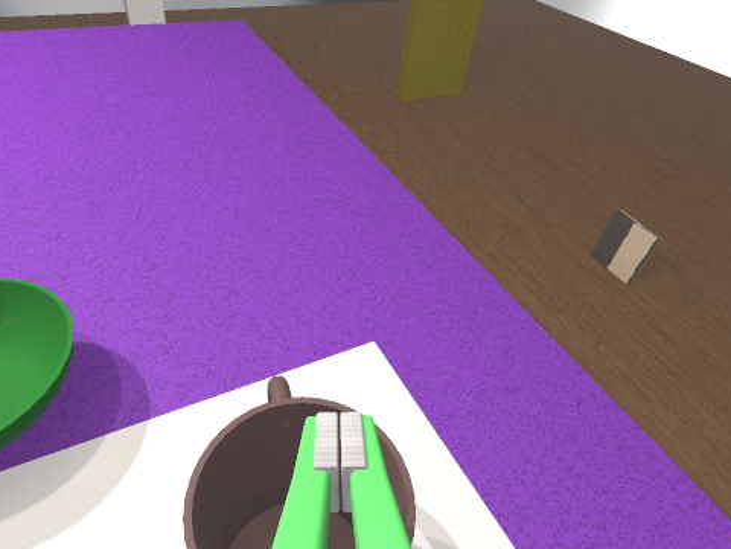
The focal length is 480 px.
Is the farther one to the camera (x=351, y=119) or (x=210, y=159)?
(x=351, y=119)

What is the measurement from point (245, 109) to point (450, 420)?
20.11 inches

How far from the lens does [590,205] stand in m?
2.340

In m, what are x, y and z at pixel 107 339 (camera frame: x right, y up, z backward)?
(-0.193, -0.048, -0.350)

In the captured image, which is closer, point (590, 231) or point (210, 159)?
point (210, 159)

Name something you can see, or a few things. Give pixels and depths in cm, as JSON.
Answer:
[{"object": "mug", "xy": [261, 476], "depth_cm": 24.2}]

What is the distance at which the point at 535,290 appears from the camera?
1.845 meters

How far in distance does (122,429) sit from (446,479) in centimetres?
20.8

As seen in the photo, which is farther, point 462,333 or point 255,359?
point 462,333

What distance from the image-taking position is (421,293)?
42.6 cm

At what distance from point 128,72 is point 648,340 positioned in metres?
1.748

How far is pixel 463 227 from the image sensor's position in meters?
2.092

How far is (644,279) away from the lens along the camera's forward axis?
77.43 inches

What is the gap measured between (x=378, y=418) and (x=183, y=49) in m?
0.741

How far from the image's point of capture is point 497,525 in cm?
28.8

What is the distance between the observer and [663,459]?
33.5 cm

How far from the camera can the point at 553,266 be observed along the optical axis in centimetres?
196.7

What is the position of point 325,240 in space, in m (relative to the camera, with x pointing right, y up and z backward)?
(-0.040, 0.033, -0.466)
